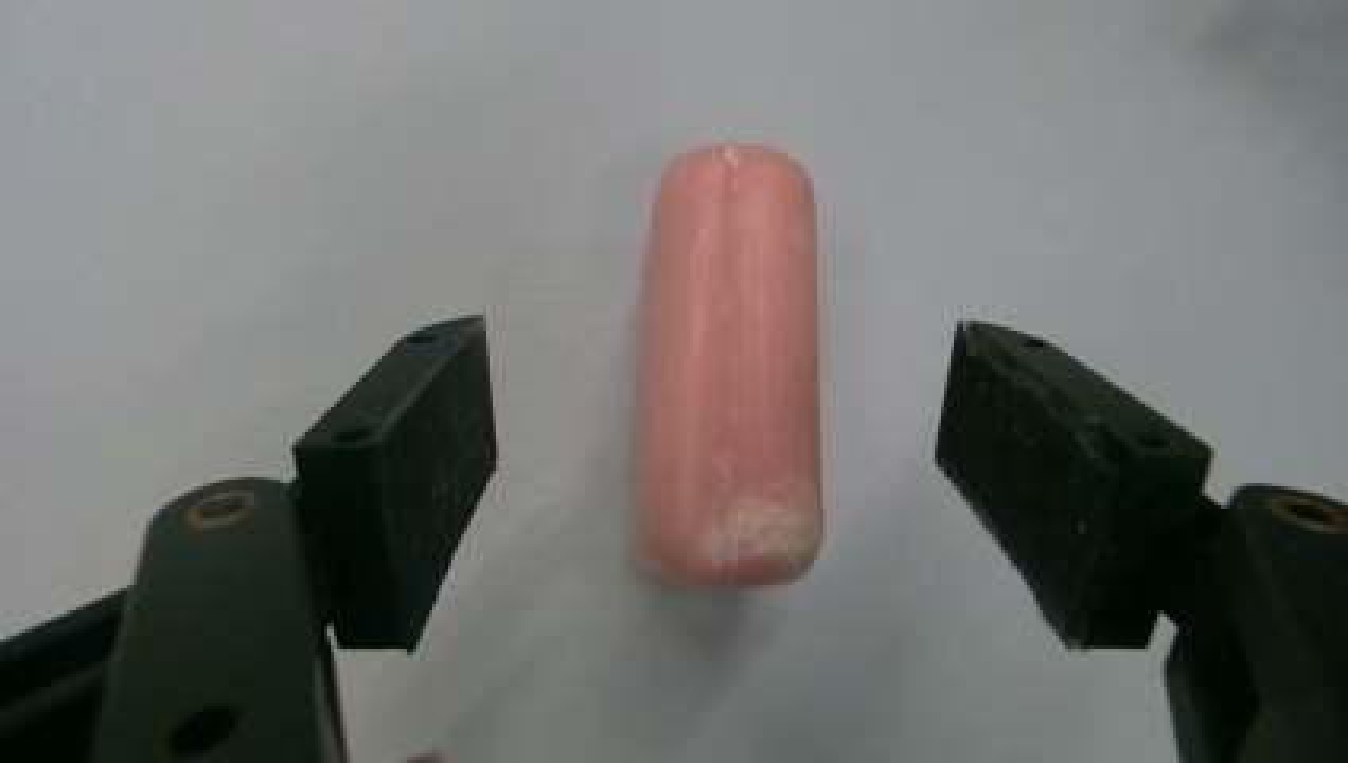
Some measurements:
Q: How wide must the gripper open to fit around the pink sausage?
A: 29 mm
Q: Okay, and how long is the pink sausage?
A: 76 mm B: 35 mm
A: A
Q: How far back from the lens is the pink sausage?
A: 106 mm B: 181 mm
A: A
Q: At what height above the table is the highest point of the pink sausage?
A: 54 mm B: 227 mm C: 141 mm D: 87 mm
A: A
